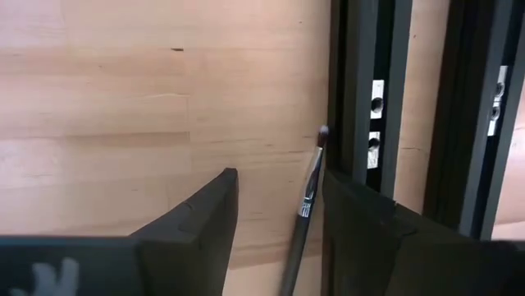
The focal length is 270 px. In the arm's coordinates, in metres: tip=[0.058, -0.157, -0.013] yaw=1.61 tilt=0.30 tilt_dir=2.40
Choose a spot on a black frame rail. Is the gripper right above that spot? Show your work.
Black frame rail: at (484, 64)
Going straight down, the gripper lands at: (283, 192)
Error right in the image ~ 0.074 m
Error up in the image ~ 0.051 m
Image right, in the arm's axes = (cos(yaw), sin(yaw)) = (cos(1.61), sin(1.61)) = (-0.039, 0.999)
Image up, in the arm's axes = (-sin(yaw), cos(yaw)) = (-0.999, -0.039)
Move = error right * image right + error up * image up = 0.074 * (-0.039, 0.999) + 0.051 * (-0.999, -0.039) = (-0.054, 0.072) m
New position = tip + move = (0.058, -0.157) + (-0.054, 0.072) = (0.004, -0.085) m
Length of the move = sqrt((-0.054)**2 + 0.072**2) = 0.090 m
Lined up (within 0.02 m)? 0.090 >= 0.02, so no
